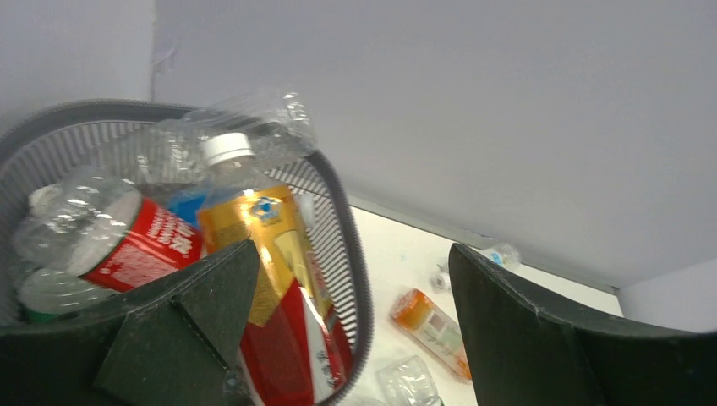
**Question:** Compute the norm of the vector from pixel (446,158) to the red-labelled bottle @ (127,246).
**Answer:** about 52.3 cm

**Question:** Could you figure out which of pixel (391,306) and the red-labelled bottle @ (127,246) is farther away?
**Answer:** pixel (391,306)

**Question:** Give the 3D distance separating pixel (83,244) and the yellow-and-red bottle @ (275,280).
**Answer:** about 11.4 cm

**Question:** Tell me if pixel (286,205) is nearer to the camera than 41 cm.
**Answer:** yes

